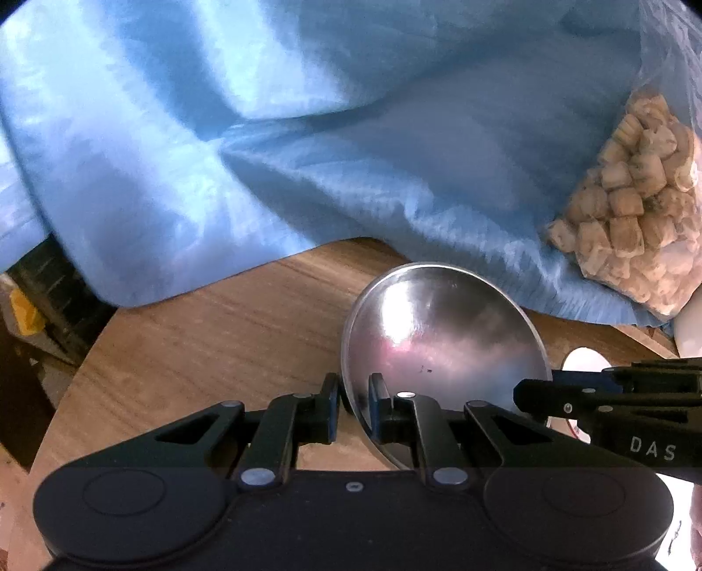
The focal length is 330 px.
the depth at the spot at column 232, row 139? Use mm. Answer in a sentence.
I'd estimate 194 mm.
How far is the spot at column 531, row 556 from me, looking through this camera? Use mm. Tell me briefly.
Maybe 35 mm.
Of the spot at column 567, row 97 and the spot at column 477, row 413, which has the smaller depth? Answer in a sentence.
The spot at column 477, row 413 sits closer.
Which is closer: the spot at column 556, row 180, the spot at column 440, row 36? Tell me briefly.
Looks like the spot at column 440, row 36.
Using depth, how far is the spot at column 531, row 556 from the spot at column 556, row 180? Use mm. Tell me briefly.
Roughly 260 mm.
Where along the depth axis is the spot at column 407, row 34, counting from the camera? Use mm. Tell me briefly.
About 144 mm from the camera.
